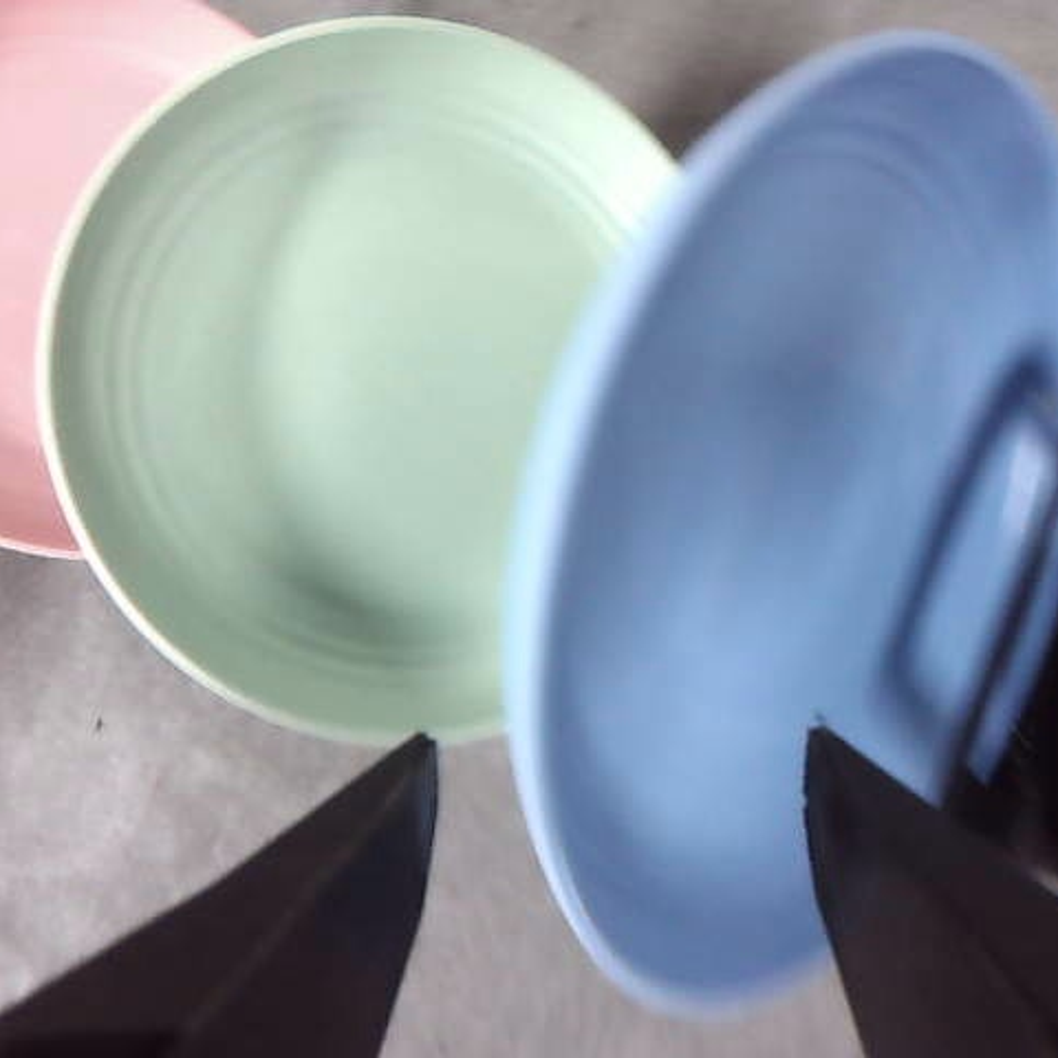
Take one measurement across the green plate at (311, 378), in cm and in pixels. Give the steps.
Real span ≈ 13.7 cm
Edge pixels: (54, 275), (531, 424)
Span in pixels = sqrt((531 - 54)^2 + (424 - 275)^2) = 500 px
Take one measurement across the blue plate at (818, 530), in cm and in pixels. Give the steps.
Real span ≈ 18.2 cm
Edge pixels: (629, 992), (972, 50)
Span in pixels = sqrt((972 - 629)^2 + (992 - 50)^2) = 1003 px
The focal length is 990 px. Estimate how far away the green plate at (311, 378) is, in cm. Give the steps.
Depth = focal length * real span / span in pixels = 990 * 13.7 / 500 = 27.1 cm
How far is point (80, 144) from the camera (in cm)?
35.8
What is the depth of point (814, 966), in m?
0.21
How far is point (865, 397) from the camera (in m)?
0.24
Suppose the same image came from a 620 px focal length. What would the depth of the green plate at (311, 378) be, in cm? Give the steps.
Depth = focal length * real span / span in pixels = 620 * 13.7 / 500 = 17.0 cm
